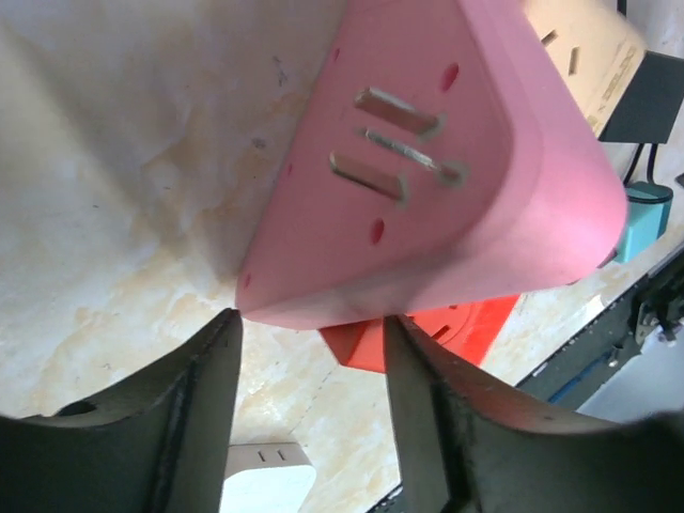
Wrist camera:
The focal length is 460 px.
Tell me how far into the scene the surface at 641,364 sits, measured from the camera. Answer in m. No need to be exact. 0.54 m
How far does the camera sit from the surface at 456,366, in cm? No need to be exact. 10 cm
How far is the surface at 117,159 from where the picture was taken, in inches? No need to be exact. 6 in
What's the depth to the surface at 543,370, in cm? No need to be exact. 40 cm
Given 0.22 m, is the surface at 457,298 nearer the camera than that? Yes
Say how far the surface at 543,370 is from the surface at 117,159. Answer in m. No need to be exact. 0.38 m
